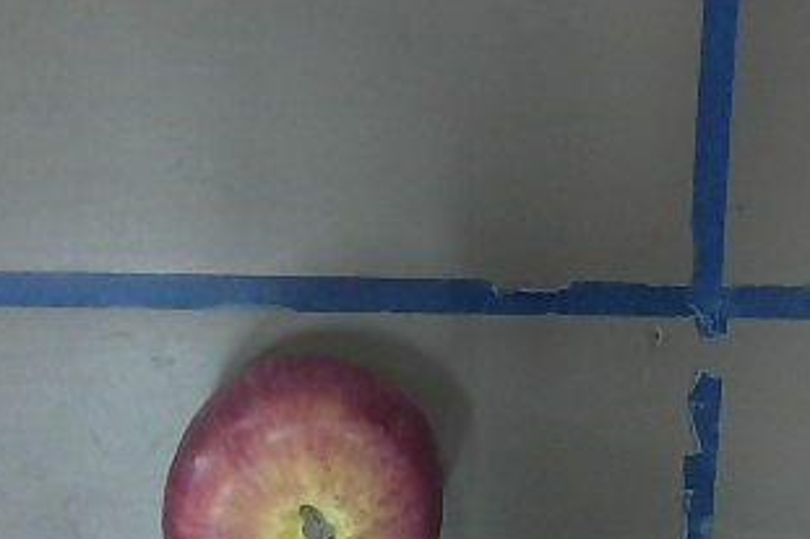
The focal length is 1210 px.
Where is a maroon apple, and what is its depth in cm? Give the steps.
Position in the image: (303, 511)
Edge pixels: (169, 470), (435, 536)
Size in the image = √((435 - 169)² + (536 - 470)²) = 274 px
Physical size ≈ 6.8 cm
Depth = focal length · physical size / size in the image = 1210 · 6.8 / 274 = 30.0 cm
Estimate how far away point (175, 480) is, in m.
0.299
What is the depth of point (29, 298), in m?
0.342
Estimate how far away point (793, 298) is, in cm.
35.5
